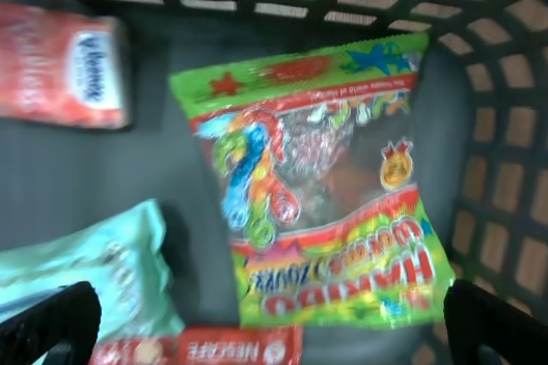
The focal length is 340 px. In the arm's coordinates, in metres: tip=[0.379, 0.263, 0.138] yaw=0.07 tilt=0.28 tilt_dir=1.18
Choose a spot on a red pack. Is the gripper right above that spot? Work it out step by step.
Red pack: at (40, 61)
Where the gripper would land: (250, 205)
Offset right in the picture ≈ -0.100 m
Offset up in the picture ≈ 0.074 m
Picture right, in the arm's axes = (cos(yaw), sin(yaw)) = (cos(0.07), sin(0.07)) = (0.998, 0.070)
Picture up, in the arm's axes = (-sin(yaw), cos(yaw)) = (-0.070, 0.998)
Move = offset right * picture right + offset up * picture up = -0.100 * (0.998, 0.070) + 0.074 * (-0.070, 0.998) = (-0.105, 0.067) m
New position = tip + move = (0.379, 0.263) + (-0.105, 0.067) = (0.274, 0.330) m
Distance to move = sqrt((-0.105)^2 + 0.067^2) = 0.125 m
Lined up (within 0.02 m)? 0.125 >= 0.02, so no
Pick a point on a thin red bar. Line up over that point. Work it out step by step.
Thin red bar: at (221, 348)
Where the gripper would land: (250, 205)
Offset right in the picture ≈ -0.018 m
Offset up in the picture ≈ -0.091 m
Picture right, in the arm's axes = (cos(yaw), sin(yaw)) = (cos(0.07), sin(0.07)) = (0.998, 0.070)
Picture up, in the arm's axes = (-sin(yaw), cos(yaw)) = (-0.070, 0.998)
Move = offset right * picture right + offset up * picture up = -0.018 * (0.998, 0.070) + (-0.091) * (-0.070, 0.998) = (-0.012, -0.092) m
New position = tip + move = (0.379, 0.263) + (-0.012, -0.092) = (0.367, 0.171) m
Distance to move = sqrt((-0.012)^2 + (-0.092)^2) = 0.093 m
Already lined up (within 0.02 m)? 0.093 >= 0.02, so no
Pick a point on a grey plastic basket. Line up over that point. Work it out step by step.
Grey plastic basket: at (522, 149)
Where the gripper would land: (250, 205)
Offset right in the picture ≈ 0.136 m
Offset up in the picture ≈ 0.035 m
Picture right, in the arm's axes = (cos(yaw), sin(yaw)) = (cos(0.07), sin(0.07)) = (0.998, 0.070)
Picture up, in the arm's axes = (-sin(yaw), cos(yaw)) = (-0.070, 0.998)
Move = offset right * picture right + offset up * picture up = 0.136 * (0.998, 0.070) + 0.035 * (-0.070, 0.998) = (0.133, 0.044) m
New position = tip + move = (0.379, 0.263) + (0.133, 0.044) = (0.512, 0.307) m
Distance to move = sqrt(0.133^2 + 0.044^2) = 0.140 m
Already lined up (within 0.02 m)? 0.140 >= 0.02, so no
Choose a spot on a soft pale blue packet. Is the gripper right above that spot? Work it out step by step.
Soft pale blue packet: at (55, 274)
Where the gripper would land: (250, 205)
Offset right in the picture ≈ -0.106 m
Offset up in the picture ≈ -0.036 m
Picture right, in the arm's axes = (cos(yaw), sin(yaw)) = (cos(0.07), sin(0.07)) = (0.998, 0.070)
Picture up, in the arm's axes = (-sin(yaw), cos(yaw)) = (-0.070, 0.998)
Move = offset right * picture right + offset up * picture up = -0.106 * (0.998, 0.070) + (-0.036) * (-0.070, 0.998) = (-0.103, -0.043) m
New position = tip + move = (0.379, 0.263) + (-0.103, -0.043) = (0.276, 0.220) m
Distance to move = sqrt((-0.103)^2 + (-0.043)^2) = 0.112 m
Lined up (within 0.02 m)? 0.112 >= 0.02, so no
